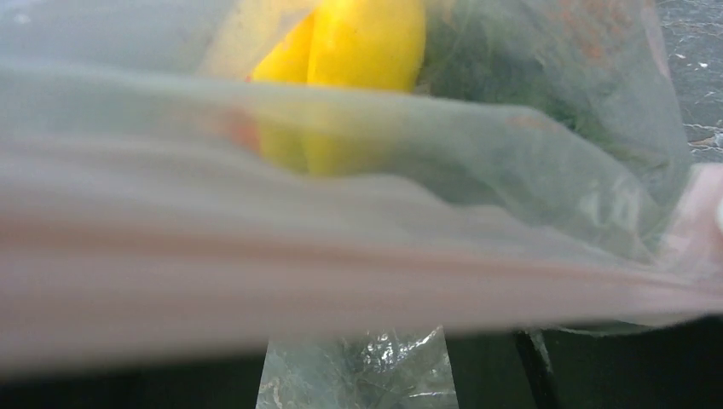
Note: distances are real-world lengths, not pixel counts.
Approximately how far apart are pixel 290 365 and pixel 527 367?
0.131 metres

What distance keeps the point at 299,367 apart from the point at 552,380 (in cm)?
13.2

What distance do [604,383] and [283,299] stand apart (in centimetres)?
11.4

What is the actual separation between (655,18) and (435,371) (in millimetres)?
212

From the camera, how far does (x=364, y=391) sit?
152 mm

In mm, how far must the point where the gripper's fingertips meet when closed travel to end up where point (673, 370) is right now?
116

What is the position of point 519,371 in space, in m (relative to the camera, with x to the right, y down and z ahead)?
(0.030, 0.031, 0.068)

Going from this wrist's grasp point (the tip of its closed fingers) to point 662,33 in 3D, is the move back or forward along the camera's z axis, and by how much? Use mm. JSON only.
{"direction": "forward", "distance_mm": 36}

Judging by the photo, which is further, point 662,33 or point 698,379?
point 662,33

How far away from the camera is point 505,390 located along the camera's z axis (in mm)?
75

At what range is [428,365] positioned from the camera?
147 mm

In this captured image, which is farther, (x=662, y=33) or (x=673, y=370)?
(x=662, y=33)

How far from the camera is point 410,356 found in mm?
152

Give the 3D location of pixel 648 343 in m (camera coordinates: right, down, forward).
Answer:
(0.034, 0.016, 0.043)

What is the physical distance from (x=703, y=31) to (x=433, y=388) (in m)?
0.210

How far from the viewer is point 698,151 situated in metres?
0.149

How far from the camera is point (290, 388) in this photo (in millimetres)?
165

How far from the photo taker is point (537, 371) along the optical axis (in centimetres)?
6.2

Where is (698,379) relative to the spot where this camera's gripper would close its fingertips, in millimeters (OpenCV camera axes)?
(35, 0, -113)

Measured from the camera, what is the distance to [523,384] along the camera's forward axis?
6.7 centimetres

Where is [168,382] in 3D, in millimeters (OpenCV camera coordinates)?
(-32, 30, 61)

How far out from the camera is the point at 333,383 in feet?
0.519
